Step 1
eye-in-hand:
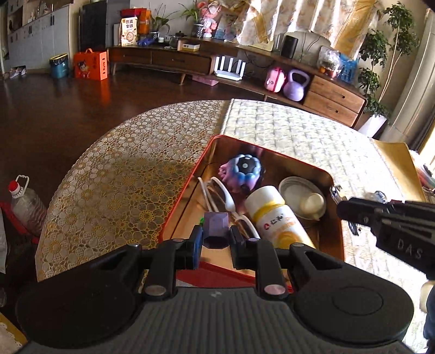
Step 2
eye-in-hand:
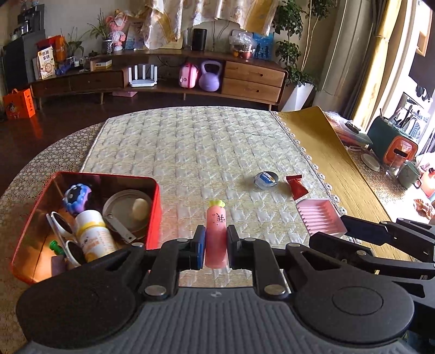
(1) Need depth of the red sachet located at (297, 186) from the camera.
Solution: 369 mm
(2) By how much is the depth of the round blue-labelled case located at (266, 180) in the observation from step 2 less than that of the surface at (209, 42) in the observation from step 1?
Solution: 1068 mm
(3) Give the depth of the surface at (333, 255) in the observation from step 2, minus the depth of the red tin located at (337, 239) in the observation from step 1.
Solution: -74 mm
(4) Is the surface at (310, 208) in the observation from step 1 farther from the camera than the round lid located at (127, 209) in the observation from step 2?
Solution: Nope
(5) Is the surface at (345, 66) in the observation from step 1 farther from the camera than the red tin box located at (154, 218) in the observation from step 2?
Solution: Yep
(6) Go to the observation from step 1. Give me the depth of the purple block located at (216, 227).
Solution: 144 mm
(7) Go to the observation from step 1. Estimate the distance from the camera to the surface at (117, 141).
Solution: 334 mm
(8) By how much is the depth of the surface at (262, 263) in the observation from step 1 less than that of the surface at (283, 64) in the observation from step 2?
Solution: 1478 mm
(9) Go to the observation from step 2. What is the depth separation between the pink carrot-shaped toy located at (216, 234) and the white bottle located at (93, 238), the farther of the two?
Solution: 65 mm
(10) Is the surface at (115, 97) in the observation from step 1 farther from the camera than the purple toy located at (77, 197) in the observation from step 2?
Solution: Yep
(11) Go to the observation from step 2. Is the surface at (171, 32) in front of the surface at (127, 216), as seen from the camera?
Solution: Nope
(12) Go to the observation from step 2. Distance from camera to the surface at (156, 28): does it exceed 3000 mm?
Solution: Nope
